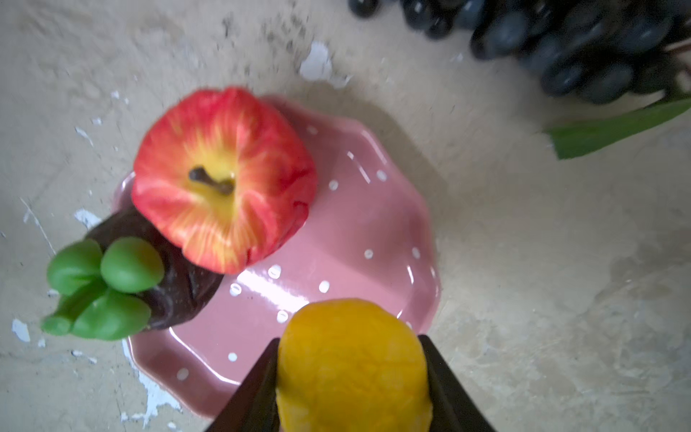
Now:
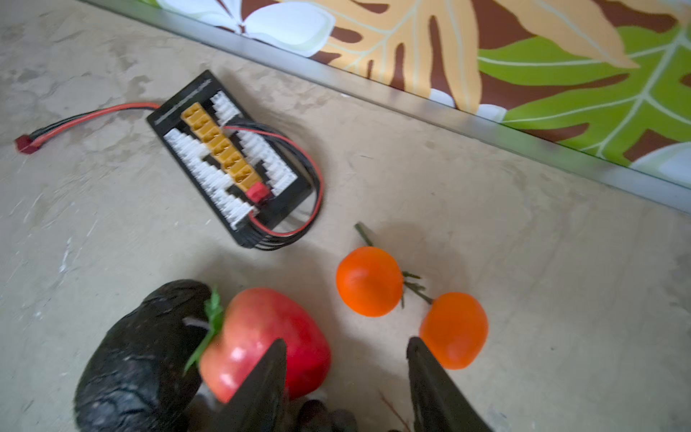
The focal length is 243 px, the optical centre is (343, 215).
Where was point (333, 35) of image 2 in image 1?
out of view
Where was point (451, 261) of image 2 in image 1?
out of view
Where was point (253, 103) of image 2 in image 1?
out of view
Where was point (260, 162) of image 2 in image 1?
out of view
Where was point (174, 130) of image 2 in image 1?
out of view
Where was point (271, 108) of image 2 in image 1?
out of view
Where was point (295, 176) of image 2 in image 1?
out of view
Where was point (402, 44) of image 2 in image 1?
out of view
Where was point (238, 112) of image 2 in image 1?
out of view
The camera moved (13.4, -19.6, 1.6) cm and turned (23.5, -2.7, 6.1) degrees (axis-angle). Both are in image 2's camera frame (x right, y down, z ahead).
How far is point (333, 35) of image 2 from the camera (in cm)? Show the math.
Match in image 1: out of view, so can't triangulate
Estimated depth ≈ 22.1 cm
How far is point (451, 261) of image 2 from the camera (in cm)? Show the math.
Match in image 1: out of view, so can't triangulate
Estimated depth ≈ 18.0 cm
